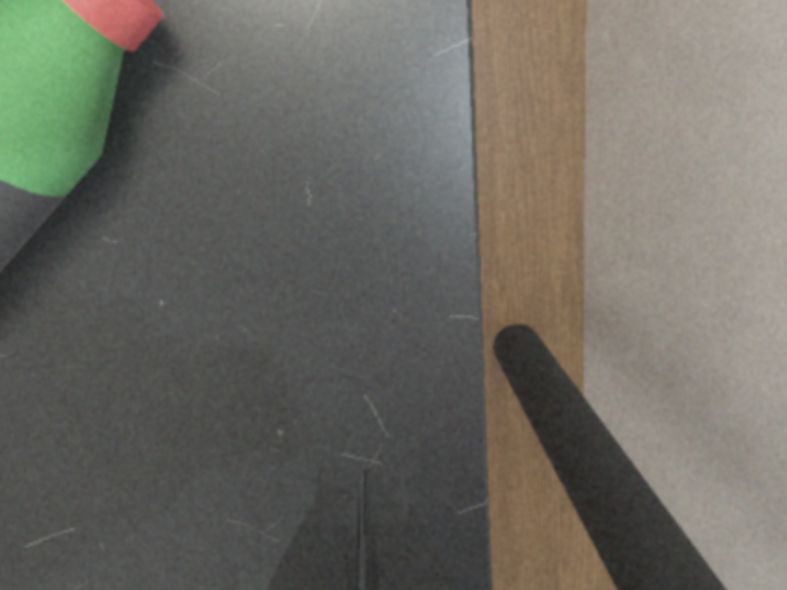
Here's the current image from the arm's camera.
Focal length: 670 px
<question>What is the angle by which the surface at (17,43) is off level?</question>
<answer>Approximately 26°</answer>
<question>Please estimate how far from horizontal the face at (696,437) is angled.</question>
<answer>Approximately 90°</answer>
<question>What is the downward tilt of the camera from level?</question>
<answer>Approximately 72°</answer>
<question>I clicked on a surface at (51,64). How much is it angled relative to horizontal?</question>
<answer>Approximately 32°</answer>
